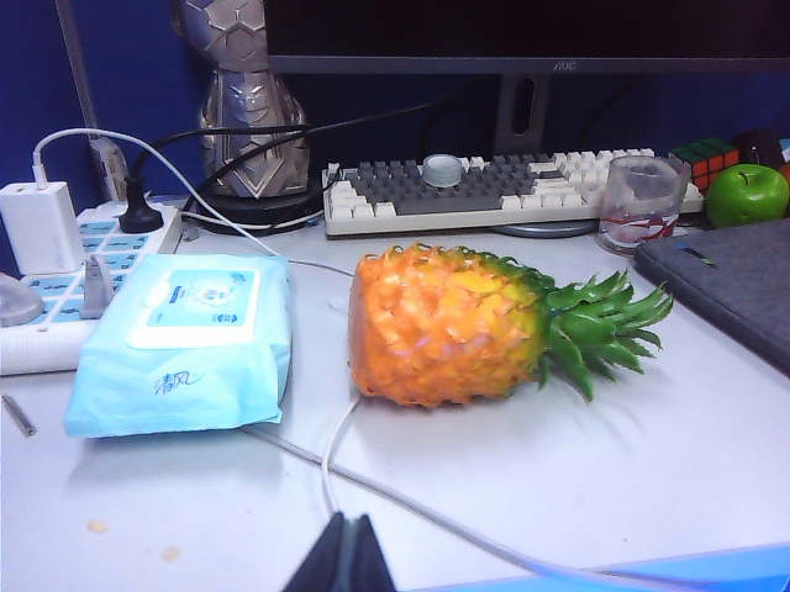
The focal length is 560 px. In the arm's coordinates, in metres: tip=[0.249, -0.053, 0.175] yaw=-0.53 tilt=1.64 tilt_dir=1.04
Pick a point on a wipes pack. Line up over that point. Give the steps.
Wipes pack: pixel (183, 347)
Where the gripper would land: below the picture
Gap right in the picture ≈ -0.129 m
Gap up in the picture ≈ 0.221 m
Picture right, in the arm's axes = (cos(yaw), sin(yaw)) = (cos(-0.53), sin(-0.53)) = (0.863, -0.506)
Picture up, in the arm's axes = (-sin(yaw), cos(yaw)) = (0.506, 0.863)
Move = gap right * picture right + gap up * picture up = -0.129 * (0.863, -0.506) + 0.221 * (0.506, 0.863) = (0.000, 0.256) m
Target = tip + move = (0.249, -0.053) + (0.000, 0.256) = (0.249, 0.203) m
Length of the move = sqrt(0.000^2 + 0.256^2) = 0.256 m
Lined up before moving (within 0.02 m)? 0.256 >= 0.02, so no
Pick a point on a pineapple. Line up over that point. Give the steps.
Pineapple: pixel (451, 323)
Where the gripper would land: below the picture
Gap right in the picture ≈ 0.031 m
Gap up in the picture ≈ 0.214 m
Picture right, in the arm's axes = (cos(yaw), sin(yaw)) = (cos(-0.53), sin(-0.53)) = (0.863, -0.506)
Picture up, in the arm's axes = (-sin(yaw), cos(yaw)) = (0.506, 0.863)
Move = gap right * picture right + gap up * picture up = 0.031 * (0.863, -0.506) + 0.214 * (0.506, 0.863) = (0.135, 0.169) m
Target = tip + move = (0.249, -0.053) + (0.135, 0.169) = (0.384, 0.116) m
Length of the move = sqrt(0.135^2 + 0.169^2) = 0.216 m
Lined up before moving (within 0.02 m)? 0.216 >= 0.02, so no
